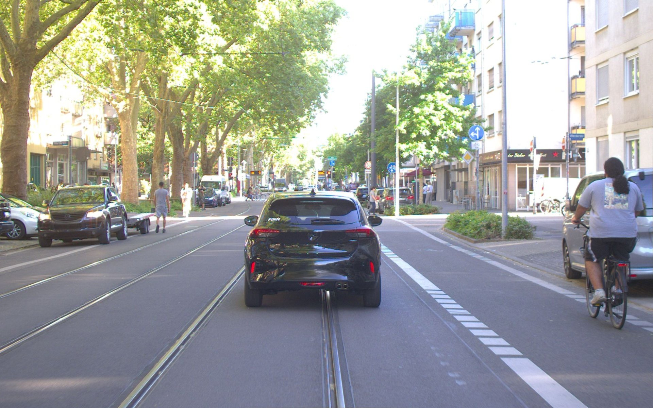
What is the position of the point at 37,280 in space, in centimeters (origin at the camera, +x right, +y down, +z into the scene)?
(-472, 132, 1921)

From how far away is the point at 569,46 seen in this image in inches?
2518

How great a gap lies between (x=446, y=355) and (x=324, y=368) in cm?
144

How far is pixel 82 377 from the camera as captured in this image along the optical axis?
9.36 metres

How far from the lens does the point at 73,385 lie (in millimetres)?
8899

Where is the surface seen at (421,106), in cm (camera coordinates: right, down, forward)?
(531, -511, 6385)

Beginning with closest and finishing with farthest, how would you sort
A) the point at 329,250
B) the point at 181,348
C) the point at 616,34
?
the point at 181,348, the point at 329,250, the point at 616,34

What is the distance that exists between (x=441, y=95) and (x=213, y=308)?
49187 millimetres

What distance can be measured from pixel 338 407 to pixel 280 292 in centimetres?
545

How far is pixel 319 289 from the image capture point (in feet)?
44.6

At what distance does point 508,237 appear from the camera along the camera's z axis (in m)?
34.3

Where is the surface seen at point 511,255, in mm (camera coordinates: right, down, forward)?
(4458, 1327, 27750)

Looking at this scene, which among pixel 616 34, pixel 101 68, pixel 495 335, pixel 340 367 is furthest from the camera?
pixel 101 68

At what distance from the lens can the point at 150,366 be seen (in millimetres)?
9960

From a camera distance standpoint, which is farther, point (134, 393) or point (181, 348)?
point (181, 348)

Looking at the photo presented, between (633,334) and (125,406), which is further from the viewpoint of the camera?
(633,334)

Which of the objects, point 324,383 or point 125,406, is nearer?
point 125,406

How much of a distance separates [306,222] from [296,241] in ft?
0.86

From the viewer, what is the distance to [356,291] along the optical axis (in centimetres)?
1403

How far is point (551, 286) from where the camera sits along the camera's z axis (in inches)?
754

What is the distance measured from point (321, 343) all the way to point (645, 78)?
1205 inches

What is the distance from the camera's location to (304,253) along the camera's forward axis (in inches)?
530

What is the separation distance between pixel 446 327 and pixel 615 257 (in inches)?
79.8
